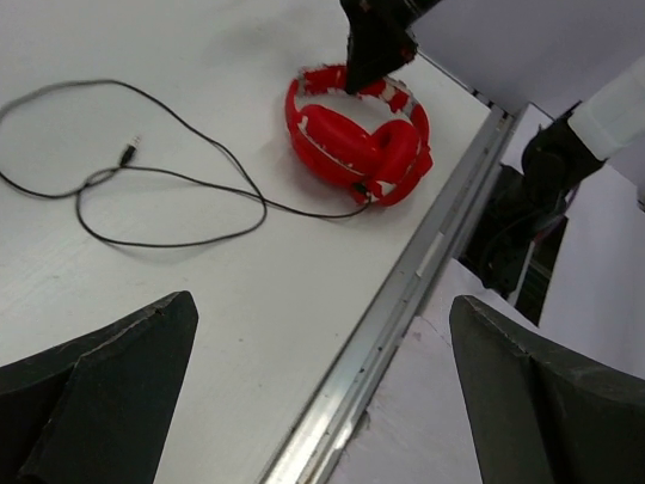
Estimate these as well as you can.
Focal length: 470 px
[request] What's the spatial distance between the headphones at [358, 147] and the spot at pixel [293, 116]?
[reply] 2.9 inches
